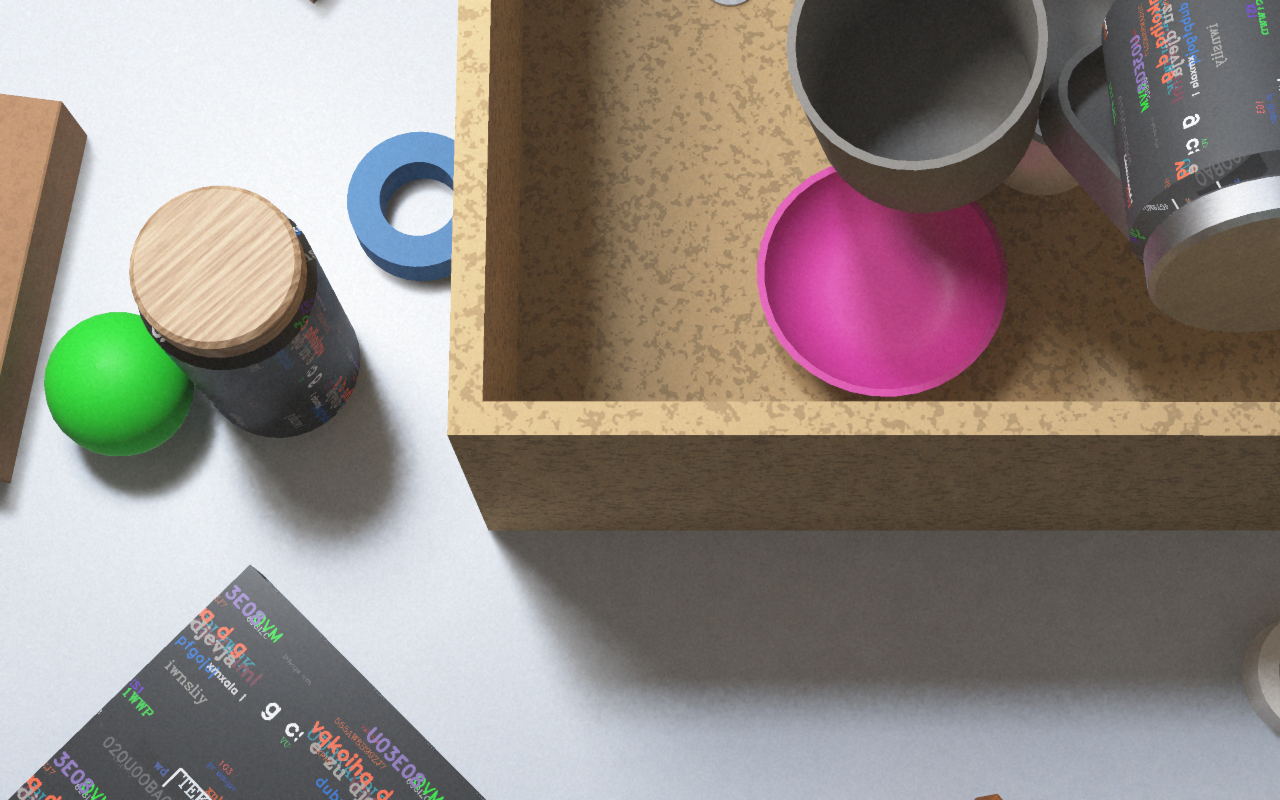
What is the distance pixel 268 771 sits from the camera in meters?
0.686

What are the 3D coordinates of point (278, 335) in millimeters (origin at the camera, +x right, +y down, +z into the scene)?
(-125, -22, 635)

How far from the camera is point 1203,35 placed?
1.882 feet

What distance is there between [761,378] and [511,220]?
12.2cm

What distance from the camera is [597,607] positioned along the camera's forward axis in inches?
28.64

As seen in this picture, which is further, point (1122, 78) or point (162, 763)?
point (162, 763)

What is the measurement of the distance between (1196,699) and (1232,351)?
143 mm

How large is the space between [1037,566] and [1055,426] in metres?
0.173

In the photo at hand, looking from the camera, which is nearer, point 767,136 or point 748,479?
point 748,479

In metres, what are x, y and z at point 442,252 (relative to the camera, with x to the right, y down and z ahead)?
(-0.080, -0.060, 0.743)

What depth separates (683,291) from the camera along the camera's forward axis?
756 millimetres

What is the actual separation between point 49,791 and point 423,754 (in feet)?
0.458

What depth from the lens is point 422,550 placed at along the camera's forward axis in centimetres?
73.3

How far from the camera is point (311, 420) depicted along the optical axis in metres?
0.726

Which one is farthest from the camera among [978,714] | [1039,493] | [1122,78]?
[978,714]

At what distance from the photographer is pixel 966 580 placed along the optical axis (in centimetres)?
73.1

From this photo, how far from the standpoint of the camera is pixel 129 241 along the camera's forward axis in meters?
0.764
